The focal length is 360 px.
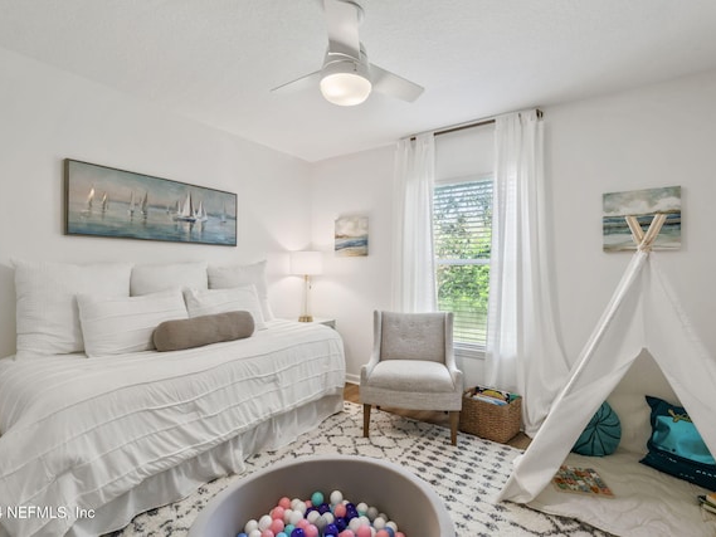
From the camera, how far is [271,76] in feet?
7.95

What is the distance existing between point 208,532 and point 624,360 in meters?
2.08

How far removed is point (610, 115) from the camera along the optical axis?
2.66 meters

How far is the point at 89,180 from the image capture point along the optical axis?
2525 millimetres

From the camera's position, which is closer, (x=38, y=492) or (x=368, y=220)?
(x=38, y=492)

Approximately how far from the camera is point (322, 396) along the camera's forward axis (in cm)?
291

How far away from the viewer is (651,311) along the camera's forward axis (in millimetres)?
1892

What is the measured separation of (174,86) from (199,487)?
2649 mm

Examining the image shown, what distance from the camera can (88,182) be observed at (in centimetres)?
252

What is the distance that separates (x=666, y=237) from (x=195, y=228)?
363 centimetres

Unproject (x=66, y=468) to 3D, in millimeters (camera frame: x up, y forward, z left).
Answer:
(-826, 1477, 1205)

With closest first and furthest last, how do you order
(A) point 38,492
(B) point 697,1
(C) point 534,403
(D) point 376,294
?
(A) point 38,492 < (B) point 697,1 < (C) point 534,403 < (D) point 376,294

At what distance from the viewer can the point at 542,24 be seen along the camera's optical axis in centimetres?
189

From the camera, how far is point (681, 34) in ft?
6.46

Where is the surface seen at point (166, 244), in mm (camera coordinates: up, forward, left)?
(200, 2997, 1602)

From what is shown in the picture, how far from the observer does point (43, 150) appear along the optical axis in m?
2.33

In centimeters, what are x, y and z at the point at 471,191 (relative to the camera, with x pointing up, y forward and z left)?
(72, 334, -106)

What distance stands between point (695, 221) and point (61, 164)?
4.27 metres

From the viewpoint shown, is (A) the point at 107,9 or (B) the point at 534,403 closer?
(A) the point at 107,9

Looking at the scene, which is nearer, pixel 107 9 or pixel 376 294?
pixel 107 9

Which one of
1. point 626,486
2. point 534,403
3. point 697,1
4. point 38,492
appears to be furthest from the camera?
point 534,403

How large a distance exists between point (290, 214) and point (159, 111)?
5.28ft

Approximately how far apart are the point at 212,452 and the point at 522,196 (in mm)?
2897
